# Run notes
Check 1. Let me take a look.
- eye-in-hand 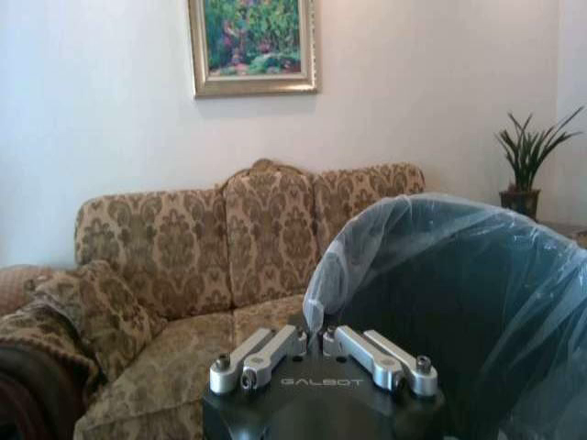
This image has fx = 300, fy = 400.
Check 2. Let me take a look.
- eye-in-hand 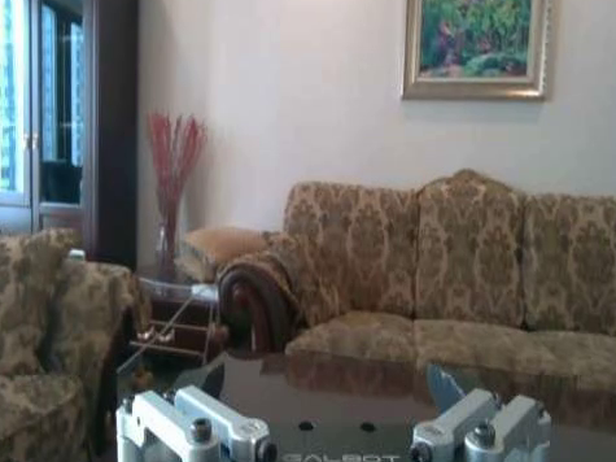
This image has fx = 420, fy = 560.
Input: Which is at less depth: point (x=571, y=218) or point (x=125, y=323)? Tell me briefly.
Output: Point (x=125, y=323).
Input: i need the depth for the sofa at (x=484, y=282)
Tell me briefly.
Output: Somewhere near 2.15m.
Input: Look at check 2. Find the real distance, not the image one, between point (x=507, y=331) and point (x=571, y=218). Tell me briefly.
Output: approx 0.57m
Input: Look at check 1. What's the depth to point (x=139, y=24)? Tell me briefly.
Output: Estimated at 1.75m.
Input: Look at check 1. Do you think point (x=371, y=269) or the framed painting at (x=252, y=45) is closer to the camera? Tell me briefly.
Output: Point (x=371, y=269) is closer to the camera.
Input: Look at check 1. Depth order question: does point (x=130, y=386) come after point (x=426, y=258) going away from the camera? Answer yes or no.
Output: yes
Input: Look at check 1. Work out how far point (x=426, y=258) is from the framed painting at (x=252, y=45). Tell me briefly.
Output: I'd say 1.90m.
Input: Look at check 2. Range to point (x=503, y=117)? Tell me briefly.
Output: Around 2.44m.
